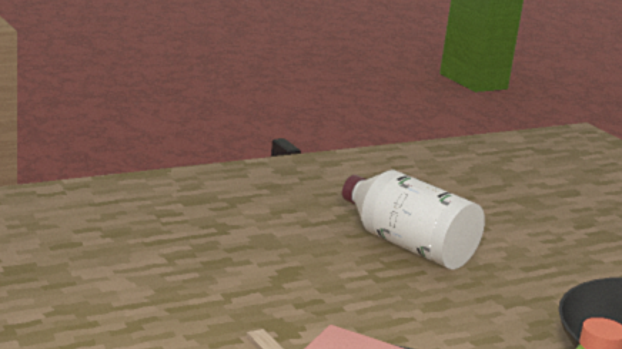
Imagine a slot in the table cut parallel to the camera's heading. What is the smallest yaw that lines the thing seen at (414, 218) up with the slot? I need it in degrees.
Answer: roughly 50 deg
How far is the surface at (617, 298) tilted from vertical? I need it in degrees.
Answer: roughly 40 deg
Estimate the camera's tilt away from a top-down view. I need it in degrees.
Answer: roughly 68 deg
